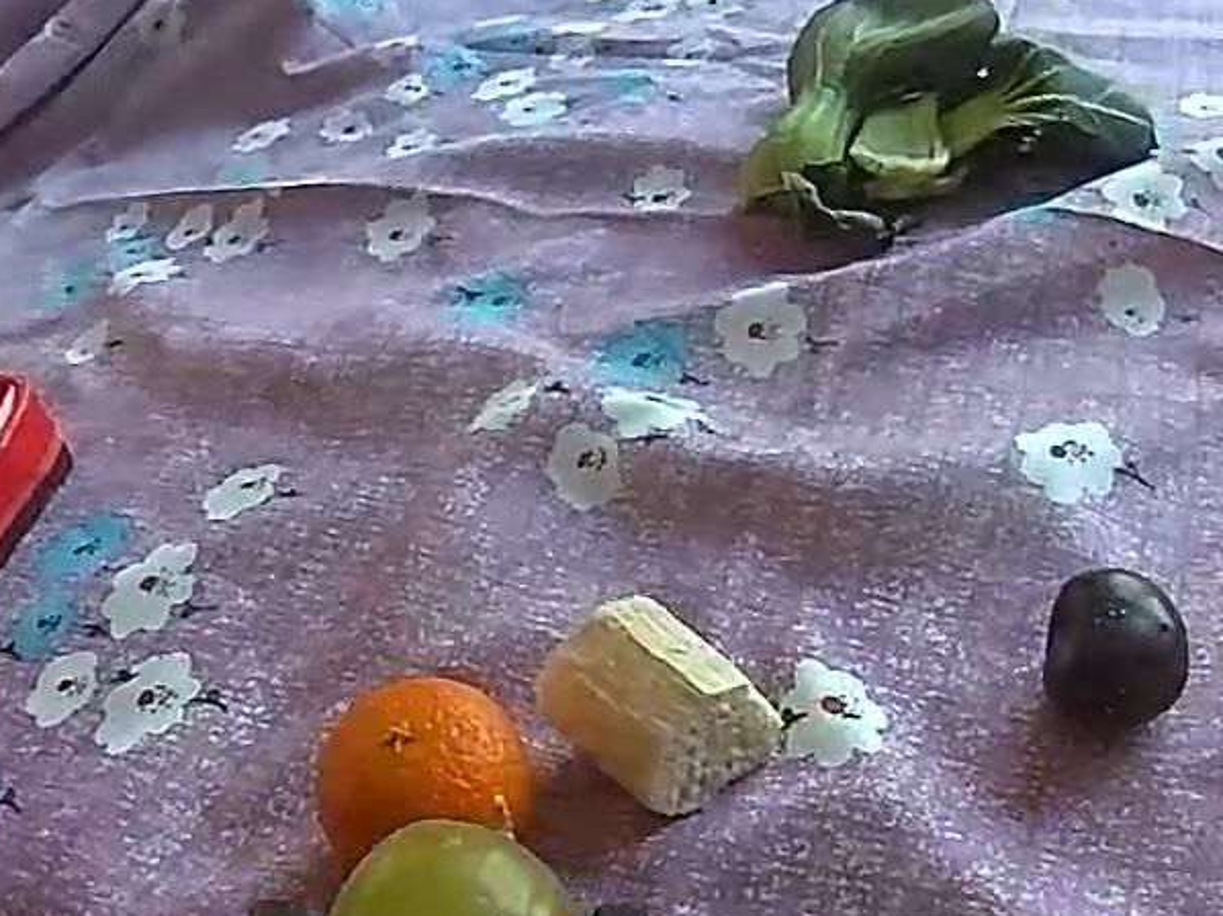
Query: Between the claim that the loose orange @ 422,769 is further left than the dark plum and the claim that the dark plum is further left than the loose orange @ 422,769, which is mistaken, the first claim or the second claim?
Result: The second claim.
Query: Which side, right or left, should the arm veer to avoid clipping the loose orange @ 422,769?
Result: Right.
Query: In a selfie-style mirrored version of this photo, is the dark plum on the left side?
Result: Yes.
